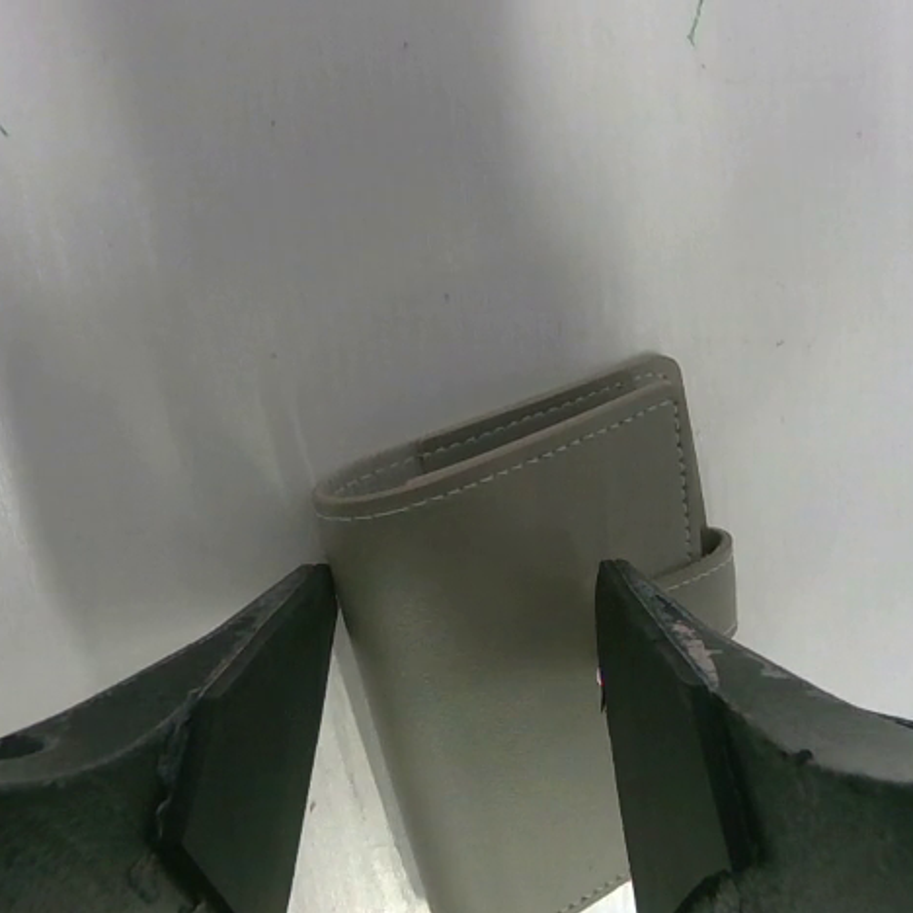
The gap between the jaw tips and the grey wallet located at (476, 521) is about 1.3 cm.
